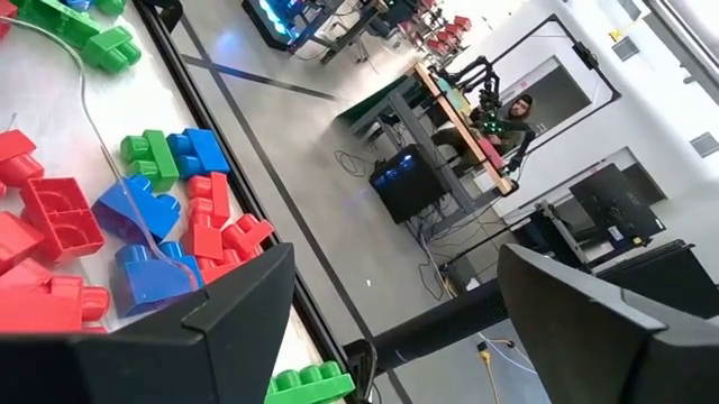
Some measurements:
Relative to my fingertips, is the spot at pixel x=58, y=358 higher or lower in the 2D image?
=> lower
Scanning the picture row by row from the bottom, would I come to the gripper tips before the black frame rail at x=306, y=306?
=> no
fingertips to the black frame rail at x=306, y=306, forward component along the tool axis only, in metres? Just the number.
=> 0.291
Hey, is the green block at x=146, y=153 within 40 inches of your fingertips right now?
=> yes
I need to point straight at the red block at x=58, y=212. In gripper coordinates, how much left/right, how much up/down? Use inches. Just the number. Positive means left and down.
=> [9.9, 2.1]
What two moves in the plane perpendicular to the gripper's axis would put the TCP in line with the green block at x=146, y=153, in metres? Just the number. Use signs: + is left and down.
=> [0.247, 0.035]
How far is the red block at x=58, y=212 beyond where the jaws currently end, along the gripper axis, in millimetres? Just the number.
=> 168
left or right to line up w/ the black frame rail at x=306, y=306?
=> left
